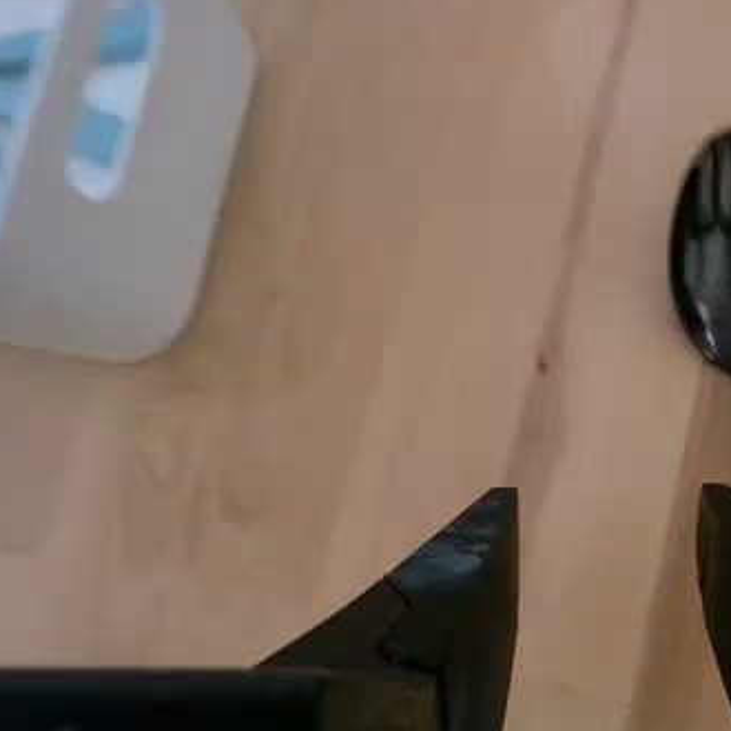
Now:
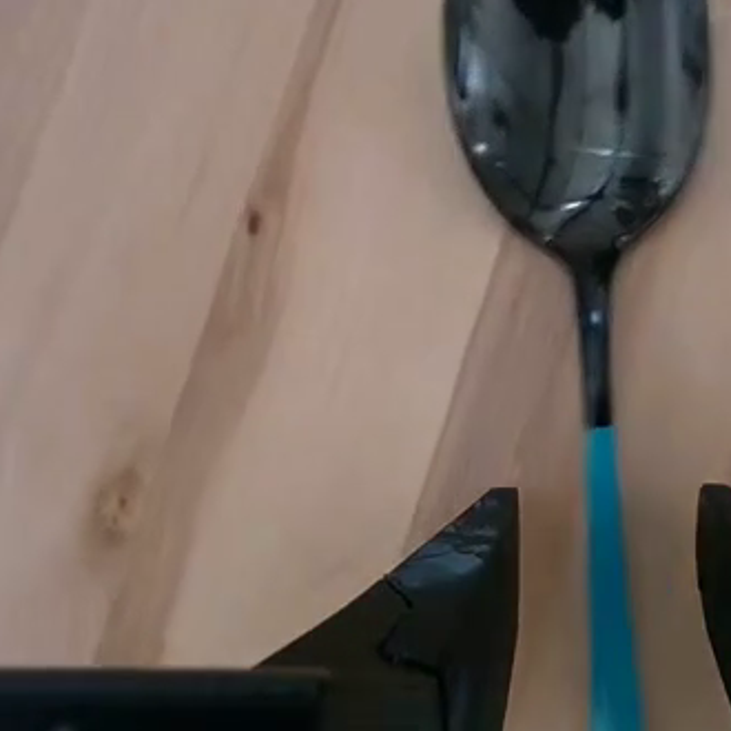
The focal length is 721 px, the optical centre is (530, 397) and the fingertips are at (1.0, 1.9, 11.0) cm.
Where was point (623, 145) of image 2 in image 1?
out of view
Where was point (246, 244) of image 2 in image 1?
[540, 380]
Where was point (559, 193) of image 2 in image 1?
out of view
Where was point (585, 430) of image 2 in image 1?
out of view
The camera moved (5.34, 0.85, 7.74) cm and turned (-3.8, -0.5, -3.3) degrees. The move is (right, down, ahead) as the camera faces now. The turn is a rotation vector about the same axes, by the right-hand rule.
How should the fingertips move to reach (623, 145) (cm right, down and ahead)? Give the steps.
Match in image 1: out of view, so can't triangulate
Depth: about 10.6 cm
Right of the camera = (x - centre x) * depth / focal length = (623 - 530) * 10.6 / 721 = 1.4 cm
Down from the camera = (y - centre y) * depth / focal length = (145 - 397) * 10.6 / 721 = -3.7 cm
Offset = (right, down, depth) - fingertips = (1.4, -3.7, 10.6) - (1.0, 1.9, 11.0) = (0.4, -5.6, -0.4) cm
Between the fingers? no
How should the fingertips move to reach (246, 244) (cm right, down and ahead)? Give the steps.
Match in image 1: (540, 380)
Lens distortion: small
Corrected for the turn = (540, 380) rotated by (3.8, 0.5, 3.3) degrees = (549, 333)
Disparity in x = 549 - 246 = 303 px
Pixels from centre = 549 - 530 = 19 px
Depth = (focal length * move right - pixels from centre * move ahead) / disparity = (721 * 5.34 - 19 * 7.74) / 303 = (3850.14 - 147.06) / 303 = 3703.08 / 303 = 12.2 cm
Right of the camera = (x - centre x) * depth / focal length = (246 - 530) * 12.2 / 721 = -4.8 cm
Down from the camera = (y - centre y) * depth / focal length = (244 - 397) * 12.2 / 721 = -2.6 cm
Offset = (right, down, depth) - fingertips = (-4.8, -2.6, 12.2) - (1.0, 1.9, 11.0) = (-5.8, -4.5, 1.2) cm
Between the fingers? no
